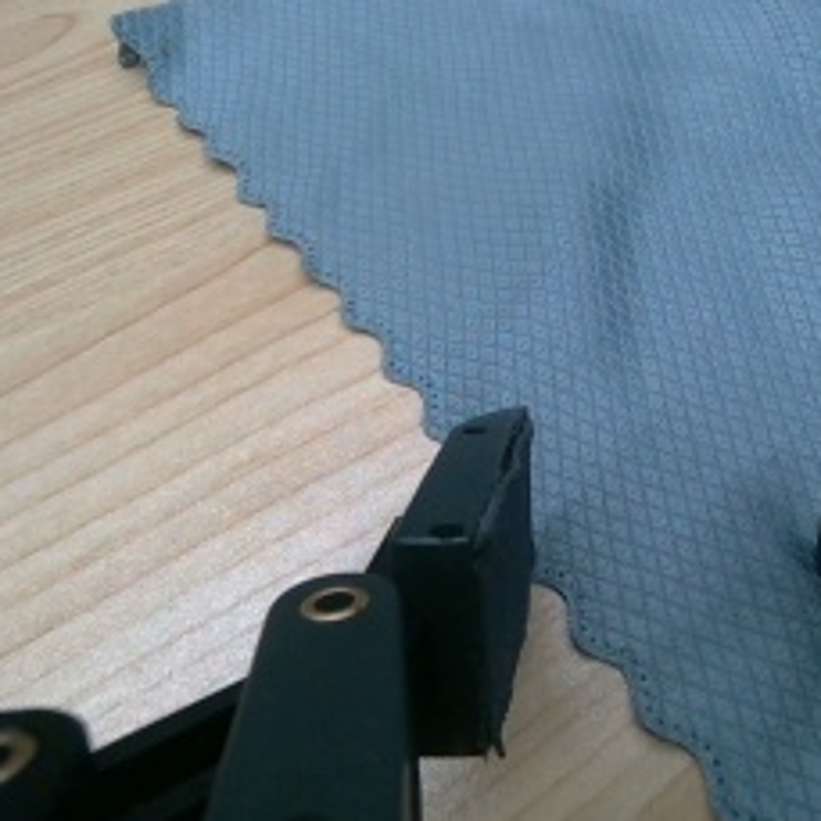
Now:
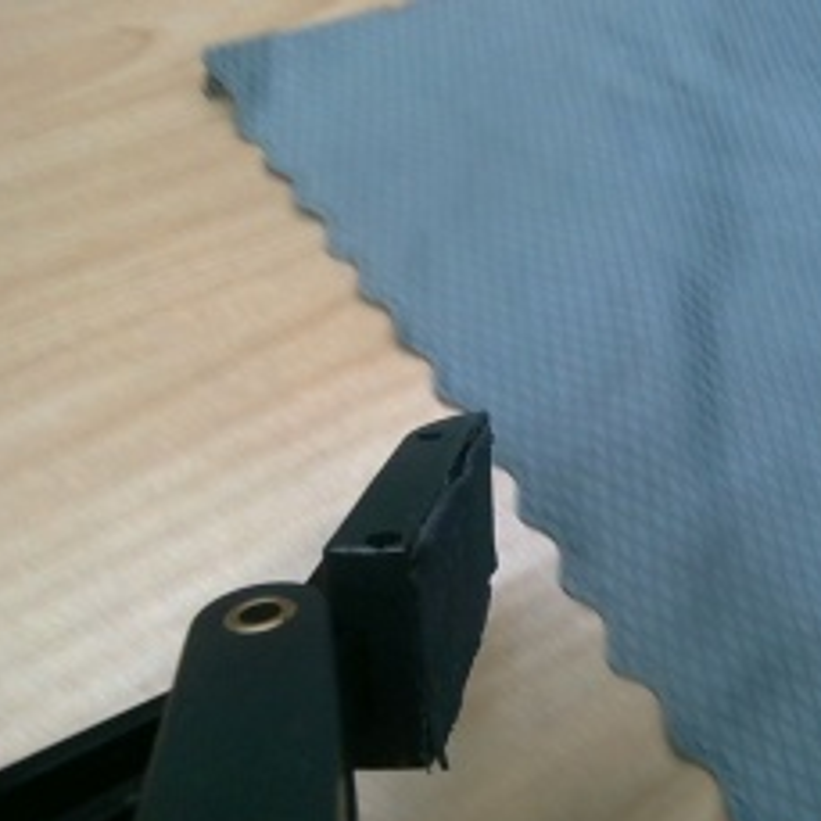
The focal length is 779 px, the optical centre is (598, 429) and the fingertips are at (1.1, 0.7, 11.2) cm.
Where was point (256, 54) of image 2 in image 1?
[169, 20]
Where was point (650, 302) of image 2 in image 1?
[562, 214]
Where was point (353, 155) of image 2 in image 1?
[266, 107]
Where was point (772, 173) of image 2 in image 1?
[693, 81]
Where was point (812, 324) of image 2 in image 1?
[733, 222]
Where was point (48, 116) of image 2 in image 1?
out of view
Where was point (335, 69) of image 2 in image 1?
[249, 27]
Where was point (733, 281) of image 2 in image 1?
[649, 186]
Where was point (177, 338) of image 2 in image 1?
[92, 296]
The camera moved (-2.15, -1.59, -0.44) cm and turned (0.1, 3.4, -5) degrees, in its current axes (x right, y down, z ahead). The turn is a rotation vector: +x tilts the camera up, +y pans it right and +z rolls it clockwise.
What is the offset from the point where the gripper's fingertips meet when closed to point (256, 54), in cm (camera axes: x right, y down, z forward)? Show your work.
In image 1: (169, 20)
Lens distortion: small
Without the rotation = (169, 20) rotated by (-0.1, -3.4, 5) degrees = (146, -31)
Shift in x = 146 - 256 = -110 px
Pixels from centre = 146 - 598 = -452 px
Depth = (focal length · move right - pixels from centre · move ahead) / shift = (779 · (-2.15) - (-452) · (-0.44)) / (-110) = (-1674.85 - 198.88) / (-110) = -1873.73 / (-110) = 17.0 cm
Right of the camera = (x - centre x) · depth / focal length = (256 - 598) · 17.0 / 779 = -7.5 cm
Down from the camera = (y - centre y) · depth / focal length = (54 - 429) · 17.0 / 779 = -8.2 cm
From the fingertips = (right, down, depth) - fingertips = (-7.5, -8.2, 17.0) - (1.1, 0.7, 11.2) = (-8.6, -8.9, 5.8) cm
Between the fingers? no
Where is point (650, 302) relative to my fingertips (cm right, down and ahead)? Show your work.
In image 1: (562, 214)
Lens distortion: small
Without the rotation = (562, 214) rotated by (-0.1, -3.4, 5) degrees = (535, 210)
Shift in x = 535 - 650 = -115 px
Pixels from centre = 535 - 598 = -63 px
Depth = (focal length · move right - pixels from centre · move ahead) / shift = (779 · (-2.15) - (-63) · (-0.44)) / (-115) = (-1674.85 - 27.72) / (-115) = -1702.57 / (-115) = 14.8 cm
Right of the camera = (x - centre x) · depth / focal length = (650 - 598) · 14.8 / 779 = 1.0 cm
Down from the camera = (y - centre y) · depth / focal length = (302 - 429) · 14.8 / 779 = -2.4 cm
From the fingertips = (right, down, depth) - fingertips = (1.0, -2.4, 14.8) - (1.1, 0.7, 11.2) = (-0.1, -3.1, 3.6) cm
Between the fingers? no
